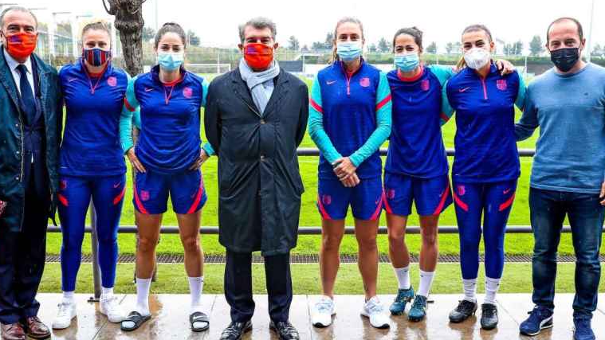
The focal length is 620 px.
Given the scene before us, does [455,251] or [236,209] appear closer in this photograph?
[236,209]

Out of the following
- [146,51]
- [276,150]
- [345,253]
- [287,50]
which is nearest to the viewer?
[276,150]

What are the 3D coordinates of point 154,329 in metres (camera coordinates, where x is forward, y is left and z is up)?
(3.96, 0.95, -1.02)

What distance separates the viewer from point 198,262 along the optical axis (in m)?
4.10

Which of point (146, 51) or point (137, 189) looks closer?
point (137, 189)

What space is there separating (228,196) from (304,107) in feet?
2.32

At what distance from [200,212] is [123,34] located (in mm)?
1851

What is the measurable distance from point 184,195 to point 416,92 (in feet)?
5.22

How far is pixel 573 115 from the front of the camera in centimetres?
363

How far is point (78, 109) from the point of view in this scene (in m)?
3.79

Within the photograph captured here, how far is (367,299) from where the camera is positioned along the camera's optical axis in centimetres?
413

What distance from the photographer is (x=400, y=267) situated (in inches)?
166

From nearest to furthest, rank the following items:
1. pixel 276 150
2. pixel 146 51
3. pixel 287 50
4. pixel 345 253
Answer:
1. pixel 276 150
2. pixel 345 253
3. pixel 146 51
4. pixel 287 50

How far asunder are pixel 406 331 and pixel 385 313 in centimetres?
22

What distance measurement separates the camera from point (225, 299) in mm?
4201

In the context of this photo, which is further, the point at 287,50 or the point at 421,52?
the point at 287,50

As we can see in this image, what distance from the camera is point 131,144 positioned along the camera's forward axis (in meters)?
3.98

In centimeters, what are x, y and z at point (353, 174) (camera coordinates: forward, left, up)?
(378, -31, -3)

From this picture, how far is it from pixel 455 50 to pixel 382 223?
58479mm

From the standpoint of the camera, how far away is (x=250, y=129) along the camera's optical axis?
11.9 feet

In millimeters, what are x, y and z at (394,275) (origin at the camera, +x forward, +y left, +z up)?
(5724, -844, -976)

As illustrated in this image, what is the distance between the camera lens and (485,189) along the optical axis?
393 cm

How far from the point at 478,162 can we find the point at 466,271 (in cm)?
76
